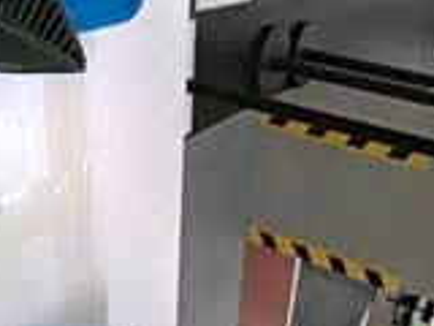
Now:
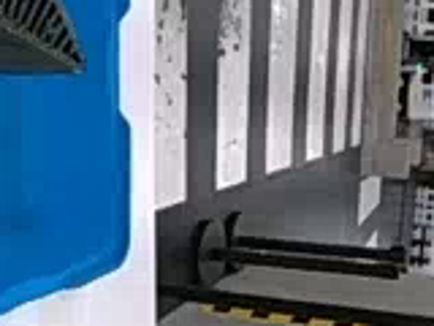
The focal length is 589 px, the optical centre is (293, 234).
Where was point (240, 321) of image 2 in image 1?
[294, 137]
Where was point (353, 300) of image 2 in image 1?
[414, 128]
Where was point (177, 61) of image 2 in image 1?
out of view
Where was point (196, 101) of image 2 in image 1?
out of view
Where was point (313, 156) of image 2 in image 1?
out of view
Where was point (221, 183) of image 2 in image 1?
out of view
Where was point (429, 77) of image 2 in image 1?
out of view
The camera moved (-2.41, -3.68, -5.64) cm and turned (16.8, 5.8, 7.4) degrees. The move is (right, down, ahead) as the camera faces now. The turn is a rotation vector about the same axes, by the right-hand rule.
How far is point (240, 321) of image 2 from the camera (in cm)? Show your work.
Match in image 1: (294, 137)
Lens distortion: small
Without the rotation = (294, 137) rotated by (-16.8, -5.8, -7.4) degrees = (233, 315)
Disparity in x = 233 − 240 = -7 px, too small to triangulate
Depth ≈ 271.7 cm
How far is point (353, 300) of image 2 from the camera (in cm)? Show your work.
Match in image 1: (414, 128)
Lens distortion: small
Without the rotation = (414, 128) rotated by (-16.8, -5.8, -7.4) degrees = (348, 292)
Disparity in y = 292 − 300 = -8 px, too small to triangulate
Depth ≈ 275.2 cm
